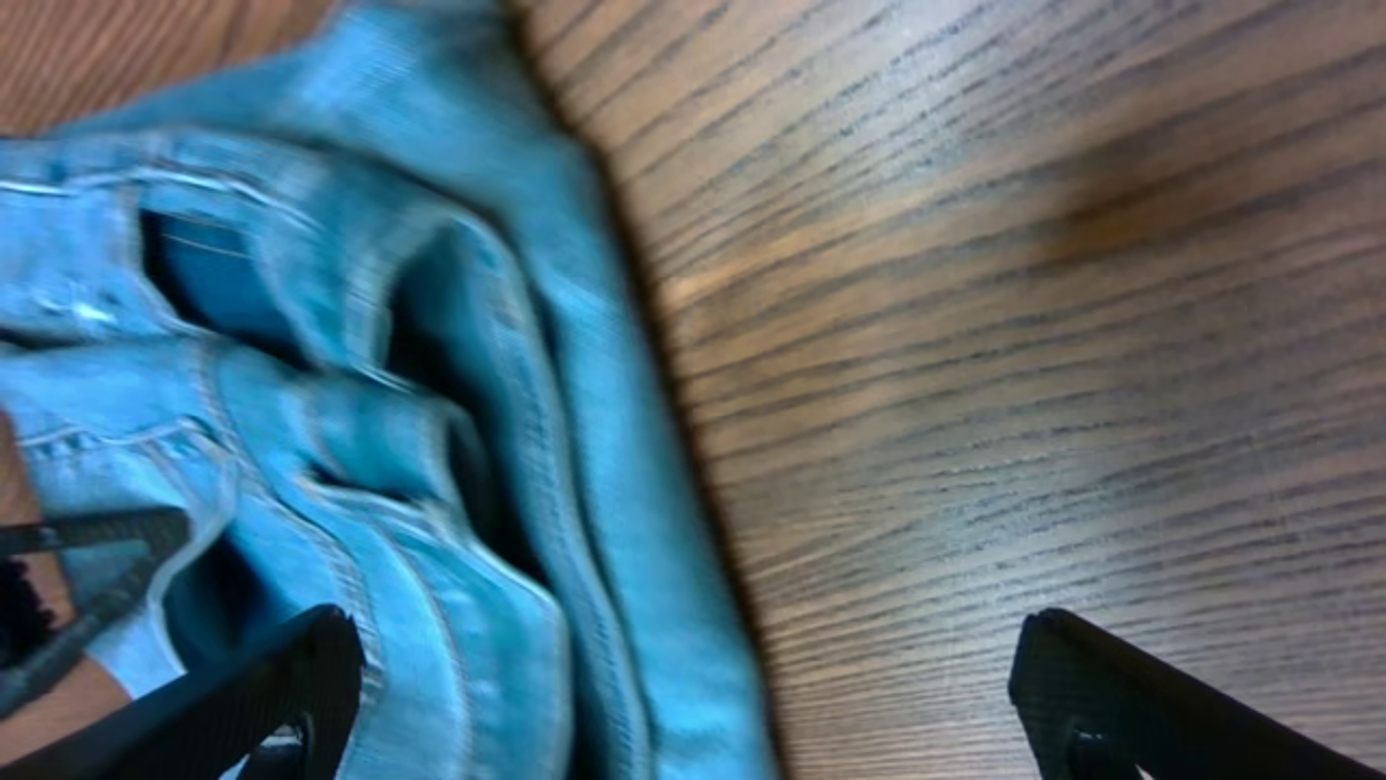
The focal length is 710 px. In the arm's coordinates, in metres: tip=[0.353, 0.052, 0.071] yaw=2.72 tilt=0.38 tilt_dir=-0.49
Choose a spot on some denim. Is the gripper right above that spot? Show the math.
Denim: at (299, 176)
Spot straight below the gripper: (816, 412)
Gap right in the picture ~ -0.122 m
Gap up in the picture ~ 0.050 m
Picture right, in the arm's axes = (cos(yaw), sin(yaw)) = (cos(2.72), sin(2.72)) = (-0.912, 0.409)
Picture up, in the arm's axes = (-sin(yaw), cos(yaw)) = (-0.409, -0.912)
Move = gap right * picture right + gap up * picture up = -0.122 * (-0.912, 0.409) + 0.050 * (-0.409, -0.912) = (0.091, -0.095) m
New position = tip + move = (0.353, 0.052) + (0.091, -0.095) = (0.444, -0.043) m
Distance to move = sqrt(0.091**2 + (-0.095)**2) = 0.132 m
Lined up (within 0.02 m)? 0.132 >= 0.02, so no
